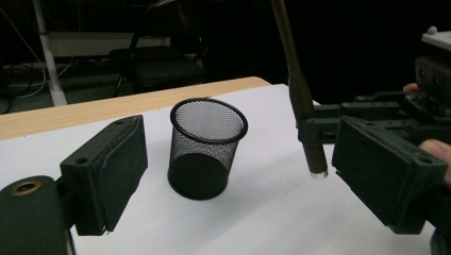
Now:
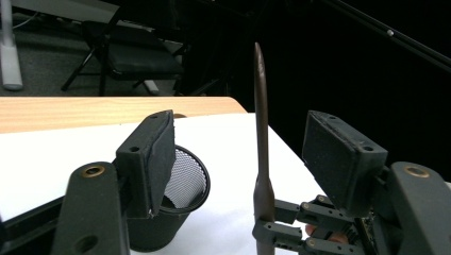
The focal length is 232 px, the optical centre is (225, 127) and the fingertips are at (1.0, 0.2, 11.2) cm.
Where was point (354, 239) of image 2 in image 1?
[405, 118]
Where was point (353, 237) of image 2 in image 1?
[403, 118]
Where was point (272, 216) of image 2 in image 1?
[314, 115]
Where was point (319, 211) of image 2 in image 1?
[361, 106]
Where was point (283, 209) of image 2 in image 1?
[323, 110]
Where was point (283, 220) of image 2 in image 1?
[325, 117]
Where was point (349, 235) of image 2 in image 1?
[398, 117]
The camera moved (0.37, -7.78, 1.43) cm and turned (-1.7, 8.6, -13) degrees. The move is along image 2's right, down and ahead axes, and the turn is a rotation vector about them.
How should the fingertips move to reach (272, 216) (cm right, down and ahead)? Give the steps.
Same point in image 1: (314, 115)
Lens distortion: small
With the camera's turn undone = (314, 115) rotated by (1.7, -8.6, 13) degrees = (277, 124)
Parallax in y = 124 − 216 = -92 px
Pixels from centre = 124 − 127 = -3 px
Depth = (focal length × move down − pixels from centre × move ahead) / parallax = (232 × (-7.78) − (-3) × 1.43) / (-92) = (-1804.96 − (-4.29)) / (-92) = -1800.67 / (-92) = 19.6 cm
Right of the camera = (x − centre x) × depth / focal length = (272 − 225) × 19.6 / 232 = 4.0 cm
Down from the camera = (y − centre y) × depth / focal length = (216 − 127) × 19.6 / 232 = 7.5 cm
Offset = (right, down, depth) − fingertips = (4.0, 7.5, 19.6) − (1.0, 0.2, 11.2) = (3.0, 7.3, 8.4) cm
Would the fingertips close on that exact spot? no
